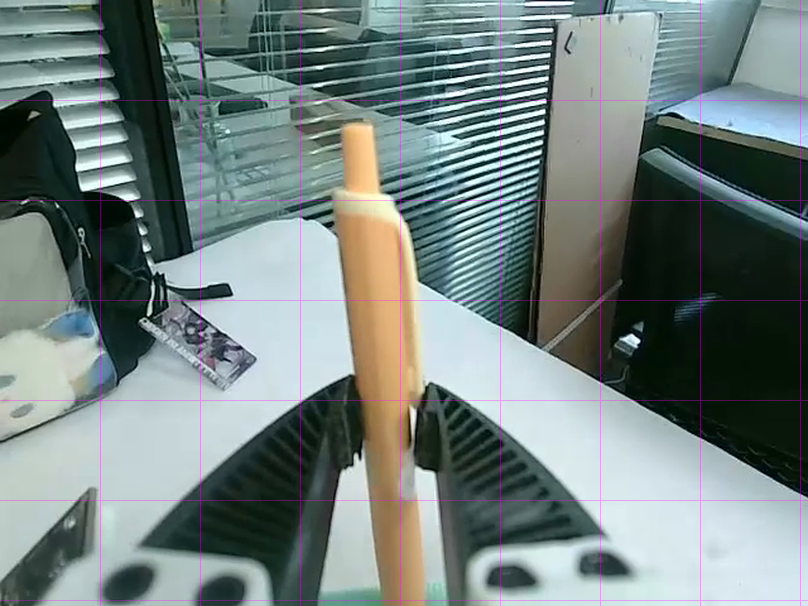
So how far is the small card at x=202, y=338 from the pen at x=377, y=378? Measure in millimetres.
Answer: Around 444 millimeters
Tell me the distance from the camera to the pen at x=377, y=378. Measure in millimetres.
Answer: Around 128 millimeters
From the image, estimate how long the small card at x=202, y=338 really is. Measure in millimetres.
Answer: Around 93 millimeters
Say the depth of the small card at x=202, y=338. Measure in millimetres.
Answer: Around 530 millimeters
